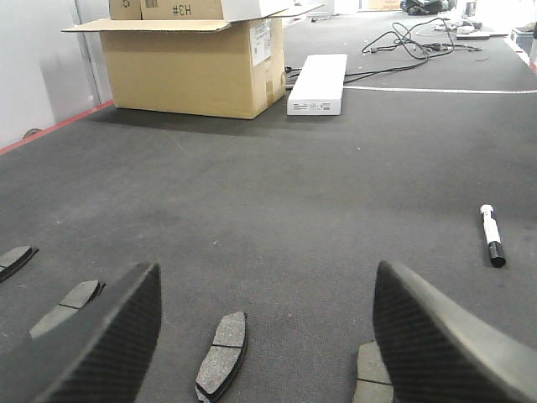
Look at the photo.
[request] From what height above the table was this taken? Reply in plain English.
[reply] The camera is at 35.5 cm.
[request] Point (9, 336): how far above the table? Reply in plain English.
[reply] It's 0.0 cm up.
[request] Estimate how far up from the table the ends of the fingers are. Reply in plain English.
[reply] The tips are 27.2 cm up.
